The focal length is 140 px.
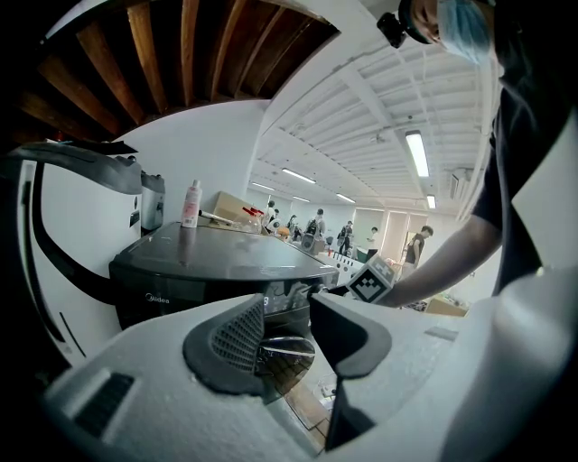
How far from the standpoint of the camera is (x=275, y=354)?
24.8 cm

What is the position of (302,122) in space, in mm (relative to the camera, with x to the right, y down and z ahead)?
(225, -1809, 1974)

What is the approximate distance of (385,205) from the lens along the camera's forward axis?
4.186 metres

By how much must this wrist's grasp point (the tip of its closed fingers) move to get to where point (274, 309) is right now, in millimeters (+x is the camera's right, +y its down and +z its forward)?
(-45, 136, 180)

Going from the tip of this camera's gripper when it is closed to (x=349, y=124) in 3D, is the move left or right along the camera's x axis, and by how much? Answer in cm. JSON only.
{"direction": "right", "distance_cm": 91.9}

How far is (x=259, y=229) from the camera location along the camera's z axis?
1.130m

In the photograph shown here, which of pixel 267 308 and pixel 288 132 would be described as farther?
pixel 288 132

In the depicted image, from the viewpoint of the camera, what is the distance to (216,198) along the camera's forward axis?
4.832 feet

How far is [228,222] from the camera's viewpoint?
108.4cm

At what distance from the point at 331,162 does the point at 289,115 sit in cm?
167.0

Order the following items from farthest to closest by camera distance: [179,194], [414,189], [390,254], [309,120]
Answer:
[390,254] > [414,189] > [309,120] > [179,194]

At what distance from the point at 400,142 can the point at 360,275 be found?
236.5 centimetres

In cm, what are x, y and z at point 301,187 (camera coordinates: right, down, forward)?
(43.7, -157.8, 509.5)

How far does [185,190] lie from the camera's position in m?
1.247

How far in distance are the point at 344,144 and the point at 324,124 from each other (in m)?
0.660

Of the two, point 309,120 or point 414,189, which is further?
point 414,189

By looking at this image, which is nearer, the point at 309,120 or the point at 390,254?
the point at 309,120

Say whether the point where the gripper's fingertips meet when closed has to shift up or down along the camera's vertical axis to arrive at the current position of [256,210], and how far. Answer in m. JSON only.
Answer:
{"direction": "up", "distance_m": 0.198}

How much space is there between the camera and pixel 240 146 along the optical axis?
1.497 metres

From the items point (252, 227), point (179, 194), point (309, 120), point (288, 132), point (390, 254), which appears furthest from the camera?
point (390, 254)

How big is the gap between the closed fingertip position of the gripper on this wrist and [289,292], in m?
0.227

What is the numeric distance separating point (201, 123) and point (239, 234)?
147.0 cm

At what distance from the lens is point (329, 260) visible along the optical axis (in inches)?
124.25

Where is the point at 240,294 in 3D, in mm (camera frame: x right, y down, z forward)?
(-97, 131, 245)

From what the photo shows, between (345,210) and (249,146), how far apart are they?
4.081 metres

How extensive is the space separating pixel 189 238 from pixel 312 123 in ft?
8.185

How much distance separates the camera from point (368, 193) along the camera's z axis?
445.1 centimetres
